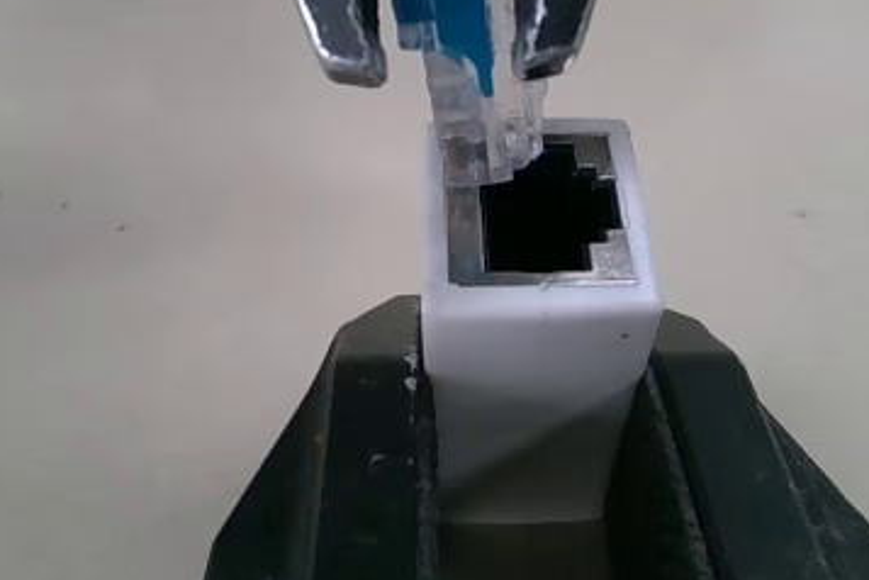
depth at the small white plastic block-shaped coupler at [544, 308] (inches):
3
